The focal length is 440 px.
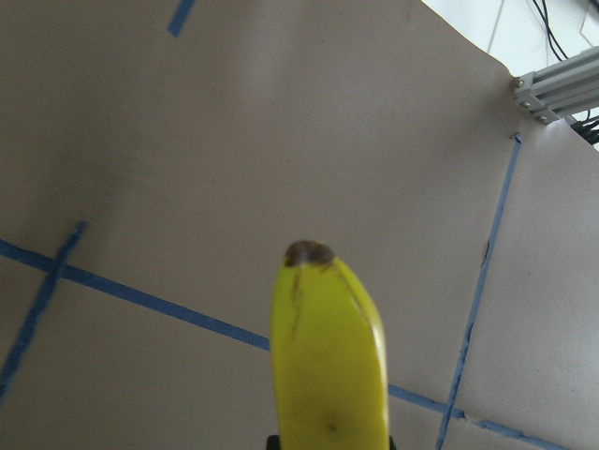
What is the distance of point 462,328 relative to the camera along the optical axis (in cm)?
47.9

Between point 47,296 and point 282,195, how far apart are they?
0.200 m

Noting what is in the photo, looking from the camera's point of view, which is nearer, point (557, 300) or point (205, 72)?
point (205, 72)

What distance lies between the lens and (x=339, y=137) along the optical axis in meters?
0.423

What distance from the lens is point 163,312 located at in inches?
13.56

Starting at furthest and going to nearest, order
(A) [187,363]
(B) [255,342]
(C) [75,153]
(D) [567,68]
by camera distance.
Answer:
(D) [567,68]
(B) [255,342]
(A) [187,363]
(C) [75,153]

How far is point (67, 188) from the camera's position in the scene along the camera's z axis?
1.049 ft

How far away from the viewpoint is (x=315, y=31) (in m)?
0.418

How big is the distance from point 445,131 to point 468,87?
0.066 meters

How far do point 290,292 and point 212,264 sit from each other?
0.764 ft

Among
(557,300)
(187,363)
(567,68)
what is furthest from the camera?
(557,300)

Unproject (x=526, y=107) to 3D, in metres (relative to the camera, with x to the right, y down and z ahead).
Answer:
(0.278, -0.147, 0.533)

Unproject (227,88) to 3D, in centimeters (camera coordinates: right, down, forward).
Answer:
(-6.2, -12.0, 37.7)

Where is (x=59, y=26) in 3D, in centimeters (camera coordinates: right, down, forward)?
(-17.9, -14.9, 32.2)

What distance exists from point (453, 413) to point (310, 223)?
26.3cm

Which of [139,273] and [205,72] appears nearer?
[139,273]

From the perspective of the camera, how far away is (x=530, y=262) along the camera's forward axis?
0.532 m

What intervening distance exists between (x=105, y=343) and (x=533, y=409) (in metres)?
0.488

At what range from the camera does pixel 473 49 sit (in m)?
0.508

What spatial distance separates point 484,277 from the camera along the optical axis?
497 mm

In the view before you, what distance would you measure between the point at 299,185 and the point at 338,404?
0.945 ft

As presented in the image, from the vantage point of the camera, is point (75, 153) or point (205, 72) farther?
point (205, 72)

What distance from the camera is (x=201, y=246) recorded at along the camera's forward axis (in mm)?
360
